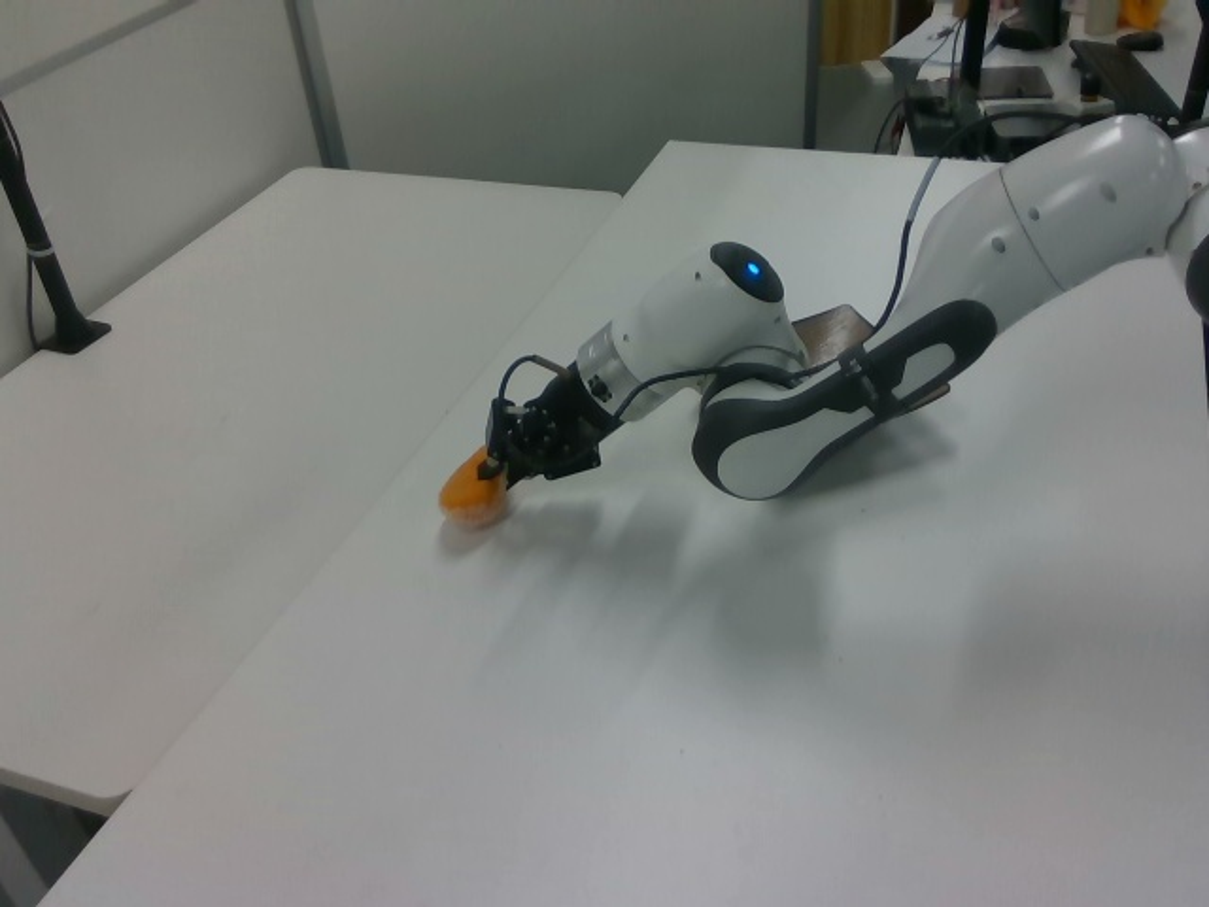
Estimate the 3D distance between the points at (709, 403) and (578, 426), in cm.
13.3
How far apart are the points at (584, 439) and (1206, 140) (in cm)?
55.4
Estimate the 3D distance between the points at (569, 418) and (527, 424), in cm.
4.9
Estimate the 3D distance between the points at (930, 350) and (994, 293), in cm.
6.3
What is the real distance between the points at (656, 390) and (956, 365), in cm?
25.4
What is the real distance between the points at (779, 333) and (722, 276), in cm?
8.1
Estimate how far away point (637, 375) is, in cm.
99.0
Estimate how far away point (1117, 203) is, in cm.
82.6
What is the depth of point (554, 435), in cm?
108.6
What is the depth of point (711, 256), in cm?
94.0
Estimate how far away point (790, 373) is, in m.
0.965
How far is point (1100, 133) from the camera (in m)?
0.839
